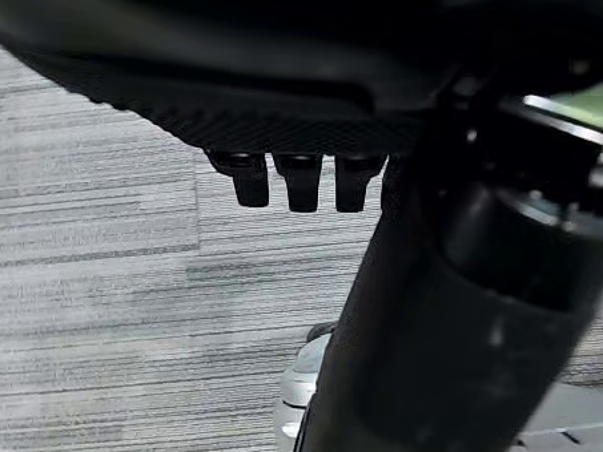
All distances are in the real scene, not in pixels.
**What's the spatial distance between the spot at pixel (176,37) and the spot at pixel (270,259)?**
approx. 57.1 centimetres

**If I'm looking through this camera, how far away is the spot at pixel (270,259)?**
approx. 61.6 centimetres

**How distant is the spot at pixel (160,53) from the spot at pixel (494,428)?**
approx. 6.9 centimetres

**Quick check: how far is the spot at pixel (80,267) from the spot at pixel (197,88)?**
approx. 67.4 centimetres

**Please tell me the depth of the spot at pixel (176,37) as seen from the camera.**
approx. 5.1 centimetres

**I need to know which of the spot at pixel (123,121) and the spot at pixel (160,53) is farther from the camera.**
the spot at pixel (123,121)

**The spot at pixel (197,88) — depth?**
approx. 5.9 centimetres

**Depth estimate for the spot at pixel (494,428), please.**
approx. 5.7 centimetres

